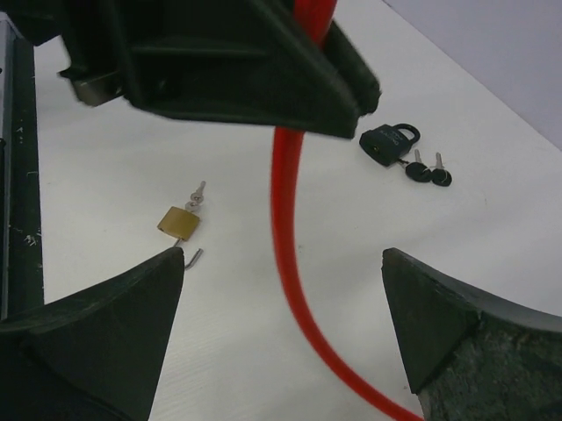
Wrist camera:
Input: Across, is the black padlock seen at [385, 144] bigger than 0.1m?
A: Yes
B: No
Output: B
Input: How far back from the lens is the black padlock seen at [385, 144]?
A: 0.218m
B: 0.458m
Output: B
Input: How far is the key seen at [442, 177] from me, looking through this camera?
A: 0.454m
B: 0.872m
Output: A
